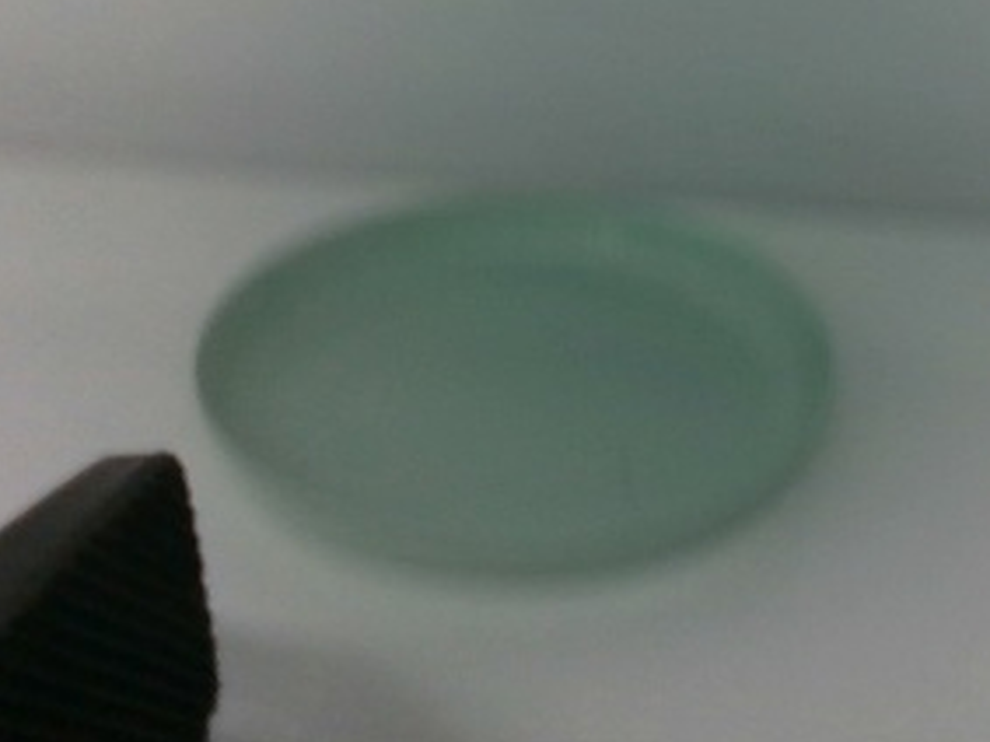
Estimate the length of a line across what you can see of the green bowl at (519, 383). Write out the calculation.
Physical span ≈ 19.0 cm
Edges: (197, 386), (830, 386)
Span in pixels = 830 − 197 = 633 px
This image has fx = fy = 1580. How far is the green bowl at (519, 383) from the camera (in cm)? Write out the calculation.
Distance = focal length × physical span / span in pixels = 1580 × 19.0 / 633 = 47.4 cm
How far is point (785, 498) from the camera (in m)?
0.442
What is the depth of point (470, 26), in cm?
64.1
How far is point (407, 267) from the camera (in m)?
0.537
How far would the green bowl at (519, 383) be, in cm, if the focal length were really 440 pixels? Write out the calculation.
Distance = focal length × physical span / span in pixels = 440 × 19.0 / 633 = 13.2 cm
